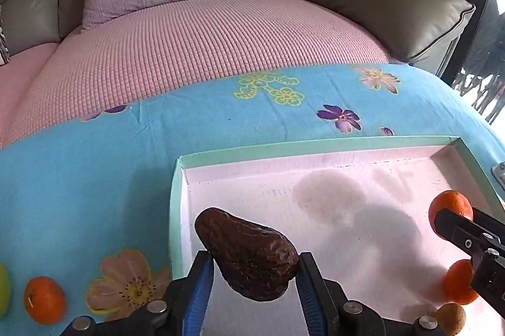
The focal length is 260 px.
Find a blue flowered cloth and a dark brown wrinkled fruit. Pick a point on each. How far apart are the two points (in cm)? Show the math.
Blue flowered cloth: at (72, 204), depth ≈ 18.3 cm
Dark brown wrinkled fruit: at (257, 260), depth ≈ 10.7 cm
Gap across the image ≈ 15.7 cm
Depth gap = 18.3 - 10.7 = 7.6 cm
Total distance = sqrt(gap across the image^2 + depth gap^2) = sqrt(15.7^2 + 7.6^2) = 17.4 cm
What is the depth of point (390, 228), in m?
0.18
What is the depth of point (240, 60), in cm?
33.0
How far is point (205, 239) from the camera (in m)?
0.12
